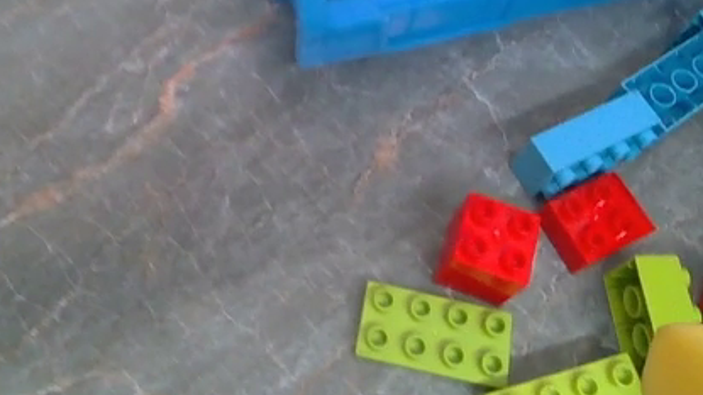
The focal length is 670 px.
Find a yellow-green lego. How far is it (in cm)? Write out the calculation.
Location: (649, 299)
Edges: (614, 320), (689, 298)
Size in pixels = sqrt((689 - 614)^2 + (320 - 298)^2) = 78 px
Actual size: about 3.4 cm
Distance = focal length * actual size / size in pixels = 670 * 3.4 / 78 = 29.2 cm
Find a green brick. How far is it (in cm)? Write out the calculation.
Location: (412, 329)
Edges: (361, 319), (508, 351)
Size in pixels = sqrt((508 - 361)^2 + (351 - 319)^2) = 150 px
Actual size: about 6.3 cm
Distance = focal length * actual size / size in pixels = 670 * 6.3 / 150 = 28.1 cm
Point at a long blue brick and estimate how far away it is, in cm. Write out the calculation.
Location: (608, 134)
Edges: (518, 177), (655, 113)
Size in pixels = sqrt((655 - 518)^2 + (177 - 113)^2) = 151 px
Actual size: about 7.1 cm
Distance = focal length * actual size / size in pixels = 670 * 7.1 / 151 = 31.5 cm
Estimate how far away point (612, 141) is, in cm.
30.5
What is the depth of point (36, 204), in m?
0.310
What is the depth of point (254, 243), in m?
0.306
